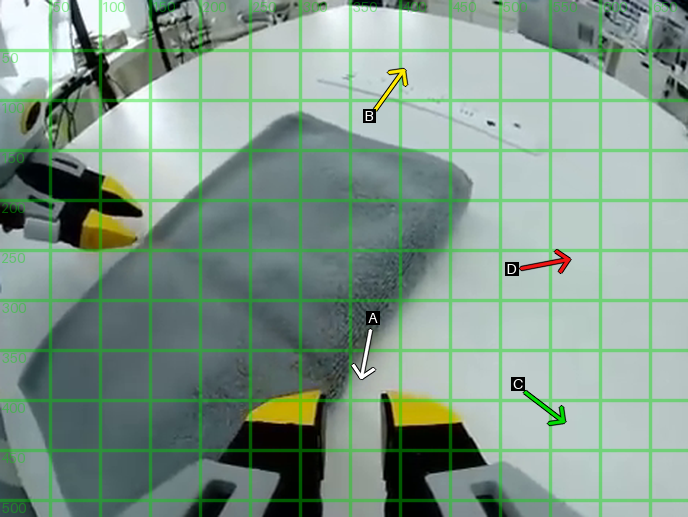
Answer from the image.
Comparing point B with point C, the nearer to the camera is point C.
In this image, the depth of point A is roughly 15.3 centimetres.
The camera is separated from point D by 18.1 centimetres.
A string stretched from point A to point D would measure 16.9 centimetres.
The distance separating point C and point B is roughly 44.3 centimetres.
